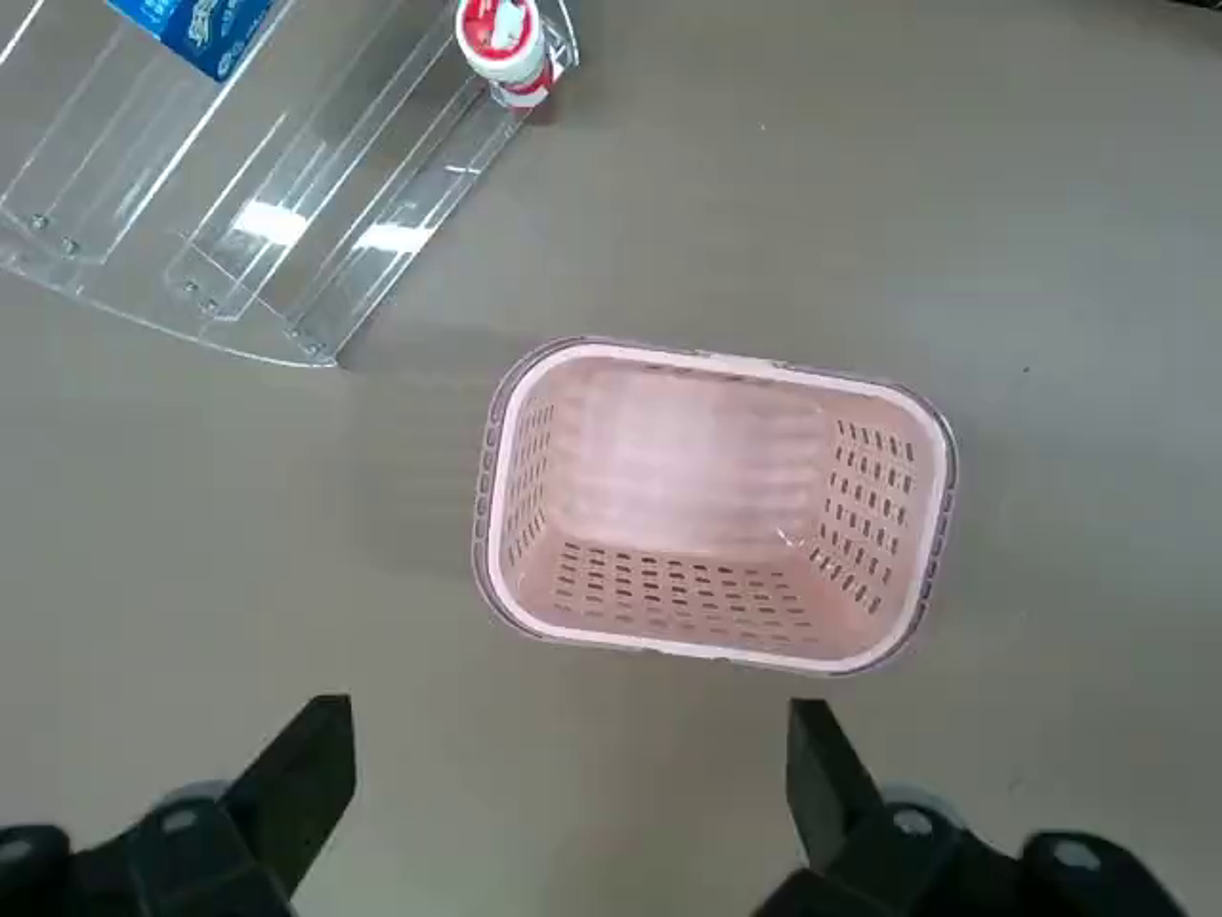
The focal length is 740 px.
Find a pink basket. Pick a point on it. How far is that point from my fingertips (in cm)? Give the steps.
Where the fingertips would meet: pixel (575, 709), depth ≈ 15.6 cm
Pink basket: pixel (716, 505), depth ≈ 64.4 cm
Forward = object depth − fingertip depth = 64.4 − 15.6 = 48.8 cm
Right of the fingertips ≈ 9.7 cm
Down from the fingertips ≈ -1.9 cm
Total distance = √(forward² + right² + down²) = √(48.8² + 9.7² + (-1.9)²) = 49.8 cm
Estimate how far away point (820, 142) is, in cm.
59.5
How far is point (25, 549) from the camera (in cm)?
64.5
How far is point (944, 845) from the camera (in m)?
0.092
